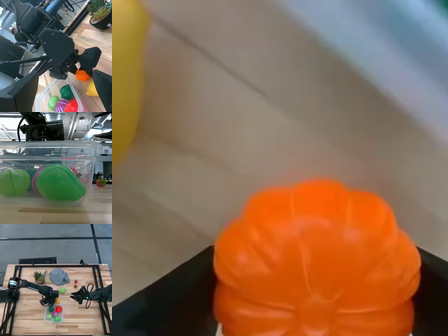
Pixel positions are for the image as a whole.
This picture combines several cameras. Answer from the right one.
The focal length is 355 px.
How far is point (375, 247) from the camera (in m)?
0.074
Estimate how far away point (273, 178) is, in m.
0.101
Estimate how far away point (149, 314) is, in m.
0.065
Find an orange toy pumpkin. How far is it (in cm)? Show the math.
Location: (316, 281)
Endpoints: (216, 284), (419, 284)
Size in the image = 419 − 216 = 203 px
Physical size ≈ 4.6 cm
Distance from the camera = focal length × physical size ÷ size in the image = 355 × 4.6 ÷ 203 = 8.0 cm
